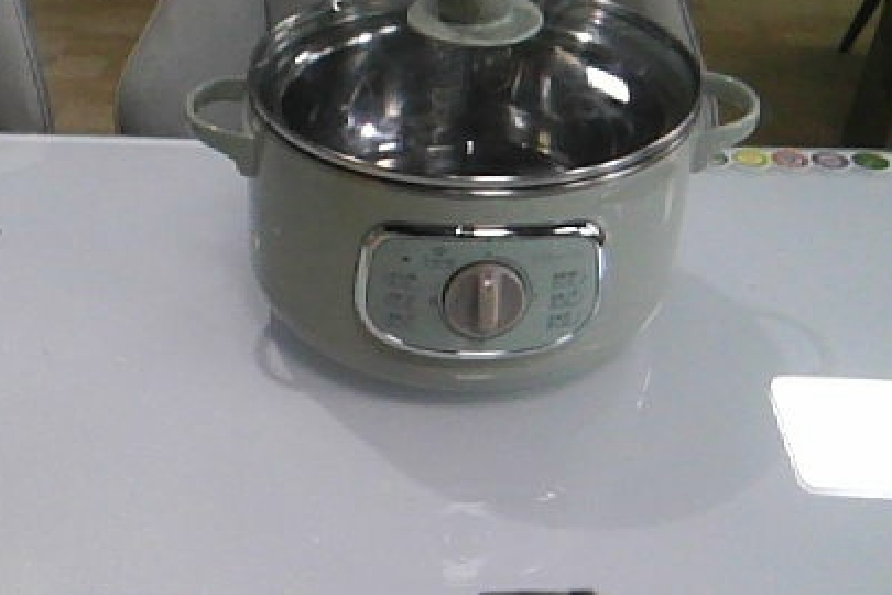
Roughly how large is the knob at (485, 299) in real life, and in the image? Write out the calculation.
True span: about 4.0 cm
Endpoints: (443, 299), (527, 299)
Span in the image = 527 - 443 = 84 px
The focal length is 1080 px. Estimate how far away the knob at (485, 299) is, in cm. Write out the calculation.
Depth = focal length * true span / span in the image = 1080 * 4.0 / 84 = 51.4 cm
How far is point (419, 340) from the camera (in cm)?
54.6
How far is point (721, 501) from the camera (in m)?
0.542
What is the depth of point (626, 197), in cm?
52.3
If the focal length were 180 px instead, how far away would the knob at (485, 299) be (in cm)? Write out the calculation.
Depth = focal length * true span / span in the image = 180 * 4.0 / 84 = 8.6 cm
